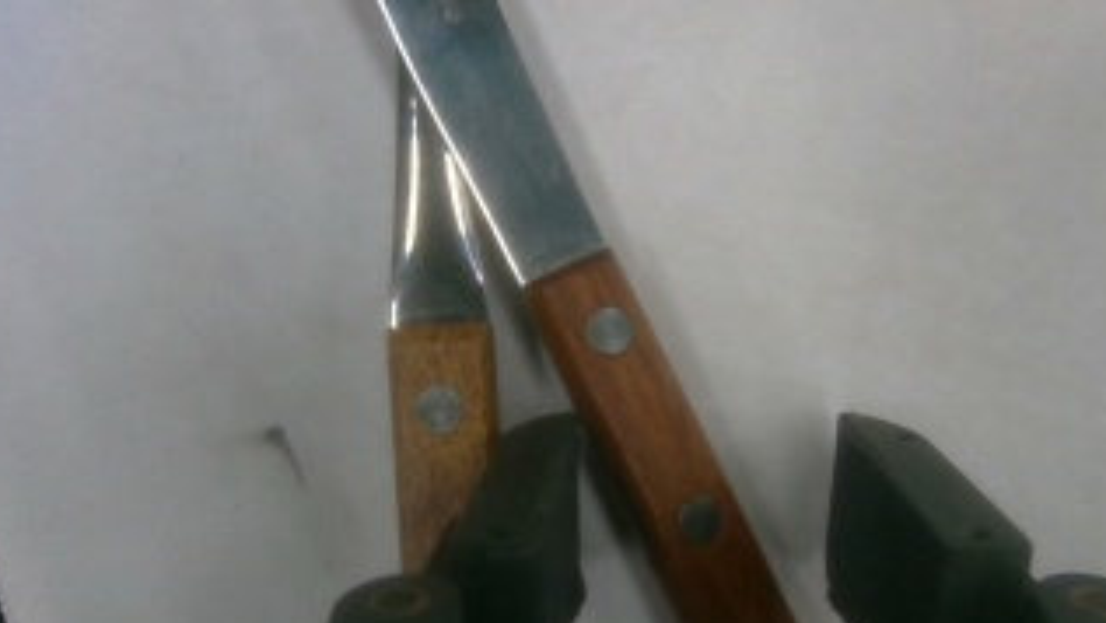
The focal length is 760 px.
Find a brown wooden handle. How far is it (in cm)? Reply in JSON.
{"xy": [617, 376], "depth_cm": 9.8}
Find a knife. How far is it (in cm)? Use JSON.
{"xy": [453, 36], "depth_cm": 9.6}
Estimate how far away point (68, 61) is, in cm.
10.3
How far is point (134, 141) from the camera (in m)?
0.104
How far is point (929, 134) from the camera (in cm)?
11.0
